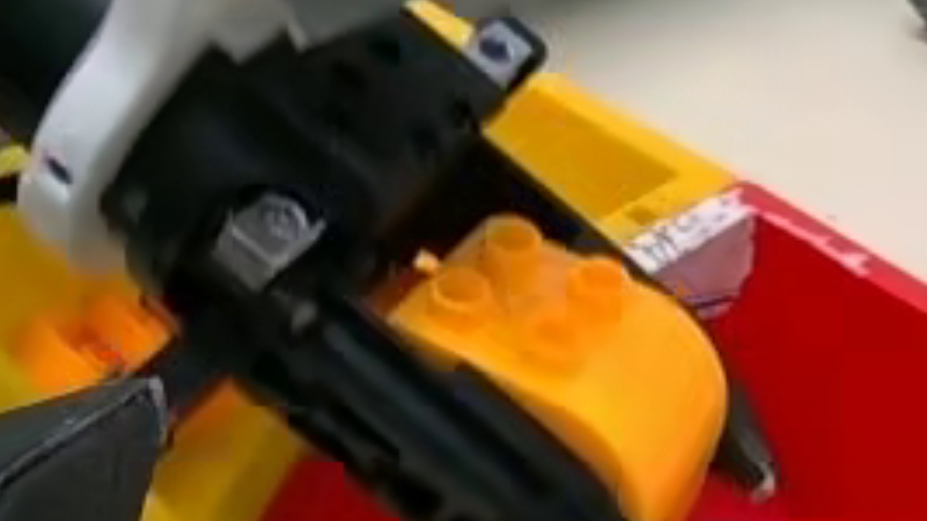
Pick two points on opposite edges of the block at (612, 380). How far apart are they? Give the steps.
Physical span ≈ 5.0 cm
Edges: (454, 247), (709, 462)
Apparent span = sqrt((709 - 454)^2 + (462 - 247)^2) = 334 px
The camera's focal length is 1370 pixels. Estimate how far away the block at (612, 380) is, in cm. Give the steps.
Distance from the camera = focal length * physical span / apparent span = 1370 * 5.0 / 334 = 20.5 cm
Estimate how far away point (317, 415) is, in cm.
19.4
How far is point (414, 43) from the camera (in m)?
0.204
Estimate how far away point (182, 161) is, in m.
0.189
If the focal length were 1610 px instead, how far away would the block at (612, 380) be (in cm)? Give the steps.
Distance from the camera = focal length * physical span / apparent span = 1610 * 5.0 / 334 = 24.1 cm
